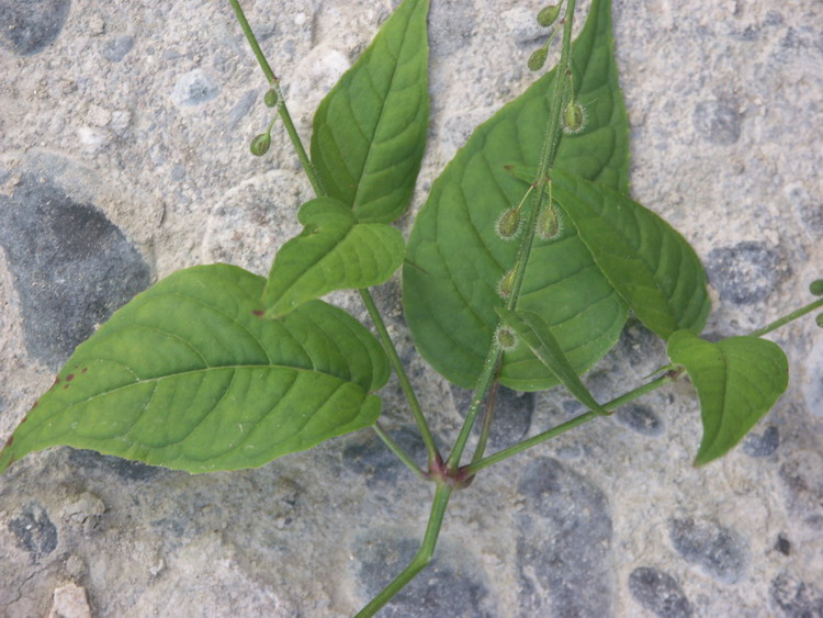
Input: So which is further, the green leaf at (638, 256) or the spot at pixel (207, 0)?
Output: The spot at pixel (207, 0)
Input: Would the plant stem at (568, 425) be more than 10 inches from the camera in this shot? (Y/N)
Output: N
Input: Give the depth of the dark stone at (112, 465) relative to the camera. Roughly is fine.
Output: About 6 inches
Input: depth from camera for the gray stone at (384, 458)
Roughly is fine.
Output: About 6 inches
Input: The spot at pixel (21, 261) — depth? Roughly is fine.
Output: About 6 inches
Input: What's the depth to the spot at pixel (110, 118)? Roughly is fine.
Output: About 6 inches
